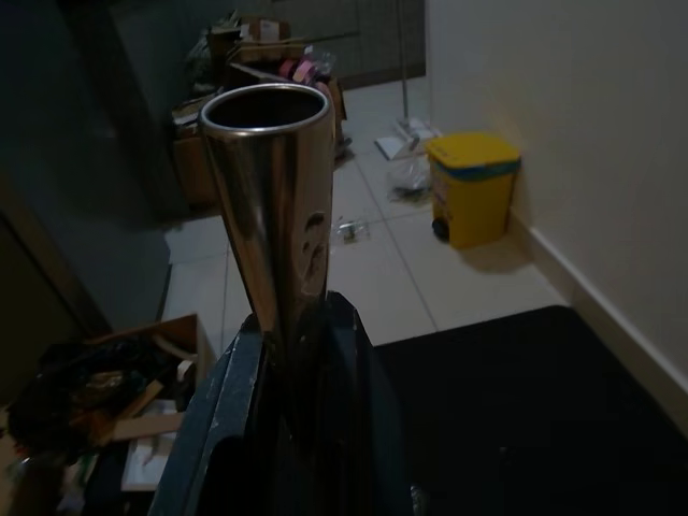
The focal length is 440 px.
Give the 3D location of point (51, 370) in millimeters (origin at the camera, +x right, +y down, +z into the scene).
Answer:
(-518, 210, 753)

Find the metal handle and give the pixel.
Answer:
(268, 204)

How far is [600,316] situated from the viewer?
95.4 cm

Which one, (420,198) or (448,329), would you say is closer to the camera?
(448,329)

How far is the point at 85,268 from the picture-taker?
2.921ft

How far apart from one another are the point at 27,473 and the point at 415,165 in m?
1.31

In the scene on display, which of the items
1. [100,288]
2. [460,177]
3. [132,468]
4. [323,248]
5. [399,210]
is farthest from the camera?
[399,210]

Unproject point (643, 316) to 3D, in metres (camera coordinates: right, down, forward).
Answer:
(0.581, 0.129, 0.844)

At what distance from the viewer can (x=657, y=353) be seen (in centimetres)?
81.9

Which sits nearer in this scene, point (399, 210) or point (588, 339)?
point (588, 339)

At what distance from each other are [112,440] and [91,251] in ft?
1.31

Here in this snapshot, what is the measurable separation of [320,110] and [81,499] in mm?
886

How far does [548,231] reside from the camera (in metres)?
1.11

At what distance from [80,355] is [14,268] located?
21.8 cm

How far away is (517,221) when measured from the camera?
123.4 centimetres

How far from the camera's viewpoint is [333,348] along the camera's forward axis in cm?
7.6

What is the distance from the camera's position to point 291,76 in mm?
1766

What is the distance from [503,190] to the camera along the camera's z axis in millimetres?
1200
